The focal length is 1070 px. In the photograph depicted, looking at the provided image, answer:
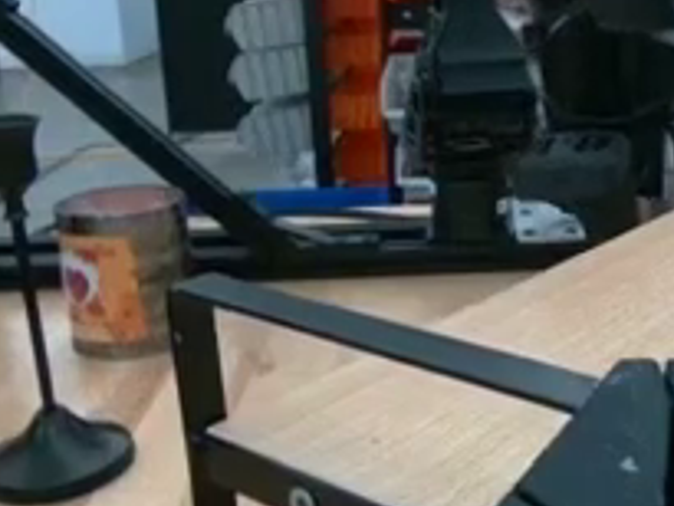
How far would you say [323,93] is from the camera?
2.779 m

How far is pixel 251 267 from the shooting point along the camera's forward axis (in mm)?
787

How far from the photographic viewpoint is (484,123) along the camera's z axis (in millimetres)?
726

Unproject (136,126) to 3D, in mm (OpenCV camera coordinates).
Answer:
(-131, -87, 761)

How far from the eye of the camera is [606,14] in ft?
1.515

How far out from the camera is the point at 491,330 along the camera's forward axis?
281mm

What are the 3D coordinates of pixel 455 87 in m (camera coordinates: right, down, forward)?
(0.082, -0.112, 0.712)

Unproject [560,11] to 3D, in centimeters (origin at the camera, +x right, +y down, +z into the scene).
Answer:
(11.6, -12.5, 53.1)

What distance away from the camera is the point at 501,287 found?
2.430 ft

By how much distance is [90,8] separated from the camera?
535.5 cm

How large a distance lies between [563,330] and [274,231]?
1.682 feet

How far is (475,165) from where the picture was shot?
74.5 cm

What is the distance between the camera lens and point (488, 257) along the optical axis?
76.2 cm
